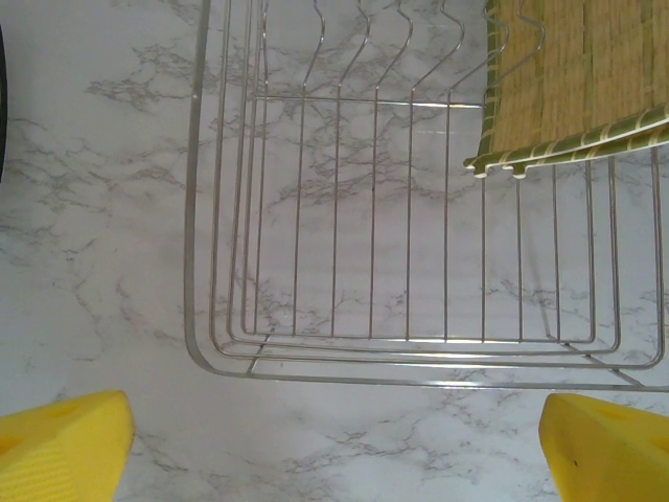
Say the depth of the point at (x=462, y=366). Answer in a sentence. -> The point at (x=462, y=366) is at a depth of 34.6cm.
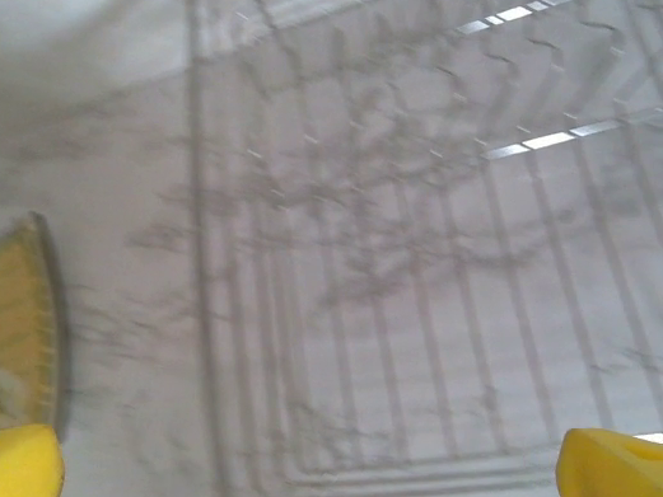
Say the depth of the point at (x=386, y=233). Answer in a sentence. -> The point at (x=386, y=233) is at a depth of 38.8cm.
